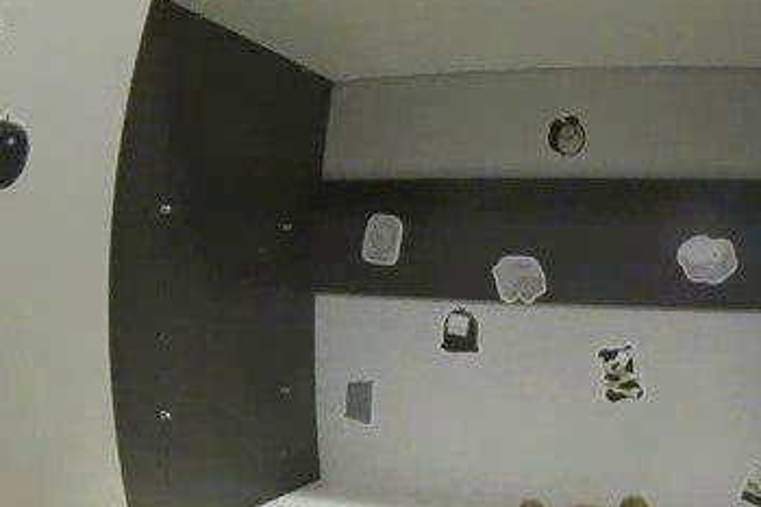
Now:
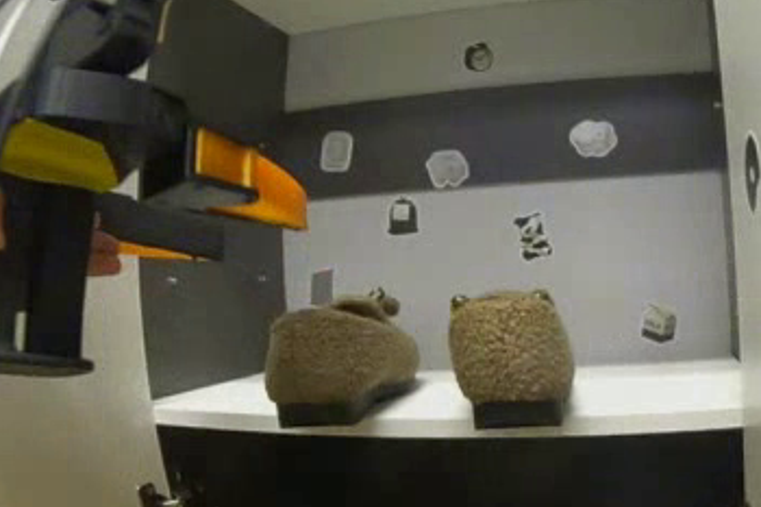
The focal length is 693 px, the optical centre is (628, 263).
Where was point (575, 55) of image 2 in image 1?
[691, 146]
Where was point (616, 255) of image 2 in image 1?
[719, 405]
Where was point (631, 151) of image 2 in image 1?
[750, 279]
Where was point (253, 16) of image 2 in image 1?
[282, 58]
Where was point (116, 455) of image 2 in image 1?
out of view
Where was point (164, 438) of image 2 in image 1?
out of view
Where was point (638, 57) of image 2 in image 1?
out of view
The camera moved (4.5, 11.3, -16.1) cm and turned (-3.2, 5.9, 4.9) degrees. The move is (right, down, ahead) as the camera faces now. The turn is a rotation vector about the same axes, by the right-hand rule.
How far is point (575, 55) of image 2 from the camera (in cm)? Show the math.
In image 1: (691, 146)
Lens distortion: too large to triangulate
Depth ≈ 75.6 cm
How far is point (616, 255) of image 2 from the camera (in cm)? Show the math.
In image 1: (719, 405)
Lens distortion: too large to triangulate
Depth ≈ 76.1 cm
